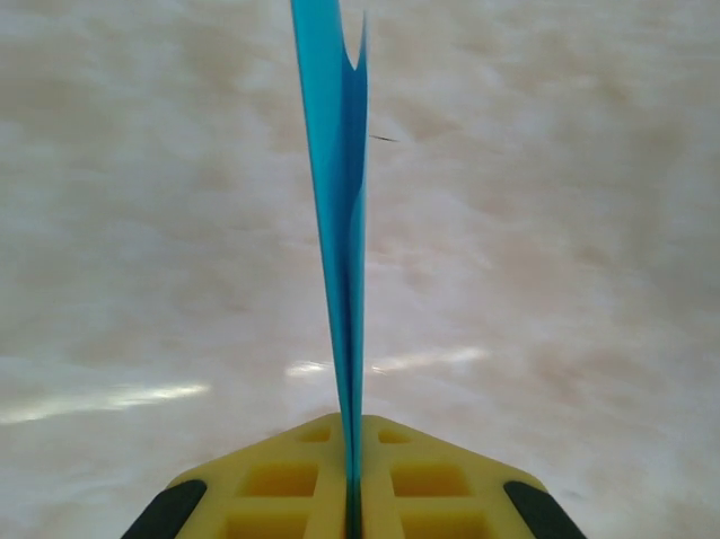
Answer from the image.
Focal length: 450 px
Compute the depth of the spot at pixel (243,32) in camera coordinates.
About 10.2 inches
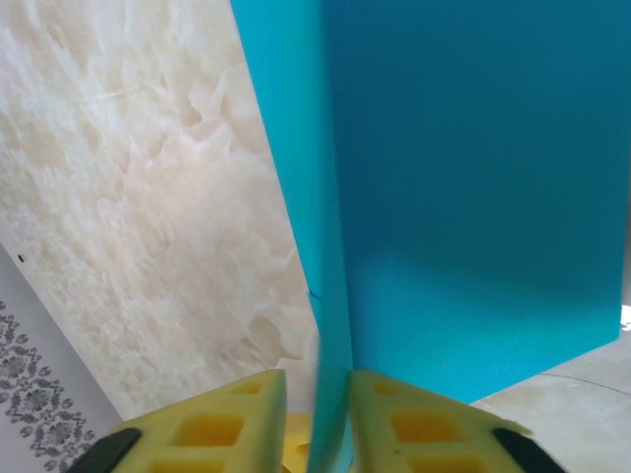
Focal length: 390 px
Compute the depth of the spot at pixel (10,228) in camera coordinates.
About 17.8 inches
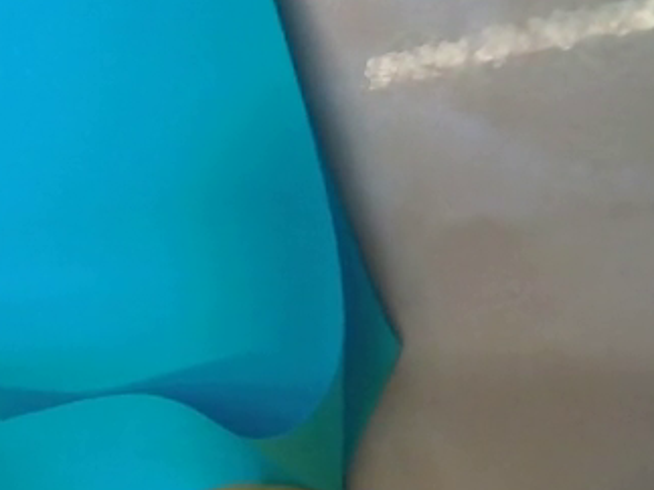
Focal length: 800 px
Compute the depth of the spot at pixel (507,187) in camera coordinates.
About 2.5 inches
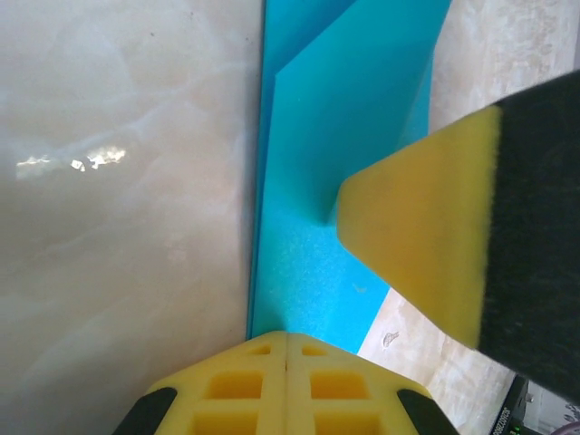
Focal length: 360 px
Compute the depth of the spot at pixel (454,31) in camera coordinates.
About 6.0 inches
